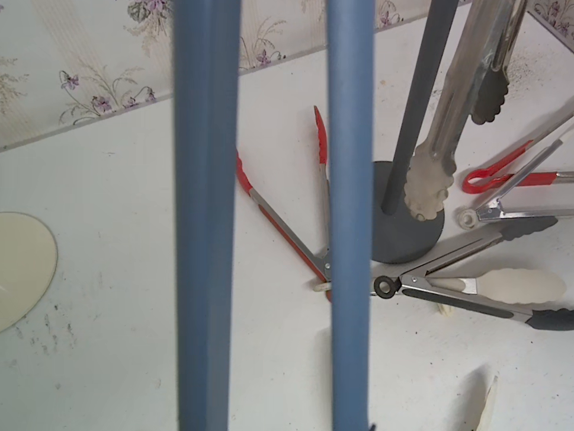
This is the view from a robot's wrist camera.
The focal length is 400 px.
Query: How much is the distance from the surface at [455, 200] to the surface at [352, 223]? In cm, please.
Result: They're about 46.1 cm apart.
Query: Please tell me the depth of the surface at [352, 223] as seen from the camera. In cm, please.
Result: The camera is 7.2 cm from the surface at [352, 223].
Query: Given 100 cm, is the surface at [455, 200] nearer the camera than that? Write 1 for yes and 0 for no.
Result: 1
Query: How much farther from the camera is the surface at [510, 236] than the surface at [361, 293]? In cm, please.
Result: The gap is 37.1 cm.
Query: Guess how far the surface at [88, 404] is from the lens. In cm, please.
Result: About 40.1 cm from the camera.
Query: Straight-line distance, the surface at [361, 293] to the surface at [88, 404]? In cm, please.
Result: Straight line: 40.8 cm.
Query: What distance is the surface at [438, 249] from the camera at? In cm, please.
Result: 45.1 cm.
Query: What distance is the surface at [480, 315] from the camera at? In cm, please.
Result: Its depth is about 40.7 cm.
